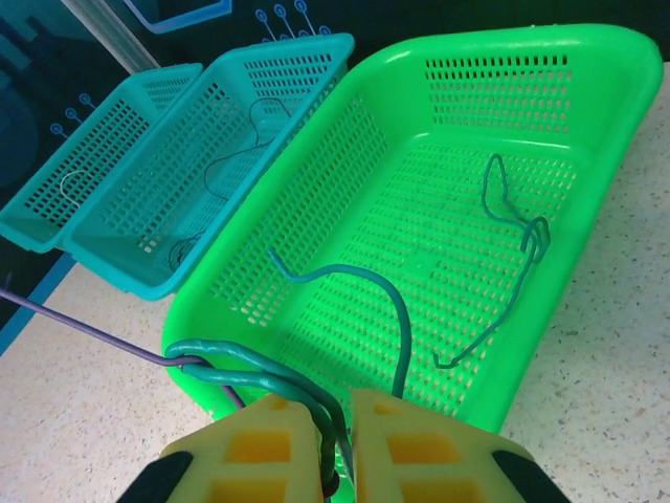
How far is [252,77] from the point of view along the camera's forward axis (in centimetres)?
58.6

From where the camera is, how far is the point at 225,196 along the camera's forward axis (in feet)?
1.849

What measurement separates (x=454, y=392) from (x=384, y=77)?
0.301 meters

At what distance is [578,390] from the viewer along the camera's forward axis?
26.1 cm

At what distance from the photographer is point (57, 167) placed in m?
0.687

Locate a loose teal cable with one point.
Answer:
[529,228]

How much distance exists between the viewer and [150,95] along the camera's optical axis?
75.1cm

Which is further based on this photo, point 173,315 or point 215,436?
point 173,315

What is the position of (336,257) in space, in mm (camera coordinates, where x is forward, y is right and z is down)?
(408, 0, 1)

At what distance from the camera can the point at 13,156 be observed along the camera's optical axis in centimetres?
65.5

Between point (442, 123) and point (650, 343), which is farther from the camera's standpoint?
point (442, 123)

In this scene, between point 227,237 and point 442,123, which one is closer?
point 227,237

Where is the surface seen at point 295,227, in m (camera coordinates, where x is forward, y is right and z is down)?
(0.390, -0.039, -0.026)

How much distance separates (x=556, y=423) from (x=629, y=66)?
0.774ft

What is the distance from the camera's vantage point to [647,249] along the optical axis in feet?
0.946

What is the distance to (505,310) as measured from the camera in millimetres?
301

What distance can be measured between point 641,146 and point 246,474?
0.401m

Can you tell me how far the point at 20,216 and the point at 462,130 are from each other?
68.5 cm
